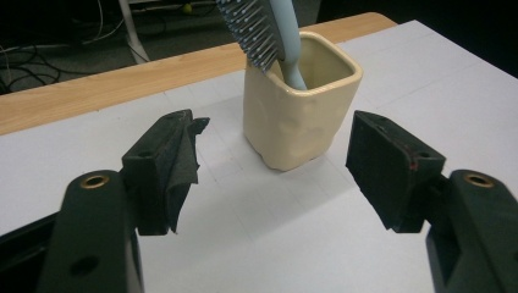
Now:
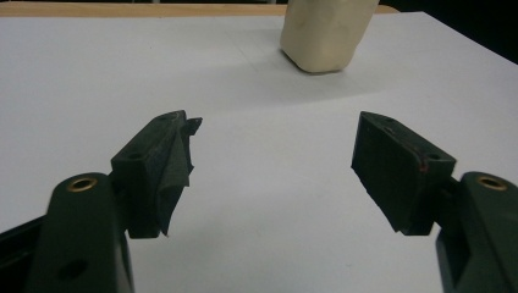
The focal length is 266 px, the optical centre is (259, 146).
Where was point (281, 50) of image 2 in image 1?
[245, 136]
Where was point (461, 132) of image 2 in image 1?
hidden
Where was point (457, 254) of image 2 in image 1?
on the gripper
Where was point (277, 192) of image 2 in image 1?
out of view
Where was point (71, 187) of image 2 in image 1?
on the gripper
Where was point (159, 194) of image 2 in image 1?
on the gripper
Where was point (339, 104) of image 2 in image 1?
[317, 218]
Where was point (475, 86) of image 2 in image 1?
[483, 136]
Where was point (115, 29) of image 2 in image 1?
[38, 147]
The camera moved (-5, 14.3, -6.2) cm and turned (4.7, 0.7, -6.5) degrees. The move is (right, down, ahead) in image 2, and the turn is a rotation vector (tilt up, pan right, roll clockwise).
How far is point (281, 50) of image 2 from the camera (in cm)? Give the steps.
In image 1: (245, 136)
Lens distortion: small
Without the rotation = (245, 136) rotated by (-4.7, -0.7, 6.5) degrees = (242, 156)
Disparity in y = 156 - 50 = 106 px
Pixels from centre = 156 - 146 = 10 px
Depth = (focal length * move down - pixels from centre * move ahead) / disparity = (266 * 14.3 - 10 * (-6.2)) / 106 = (3803.8 - (-62)) / 106 = 3865.8 / 106 = 36.5 cm
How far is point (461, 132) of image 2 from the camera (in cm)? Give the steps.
In image 1: hidden, so can't triangulate
Depth ~ 31.6 cm
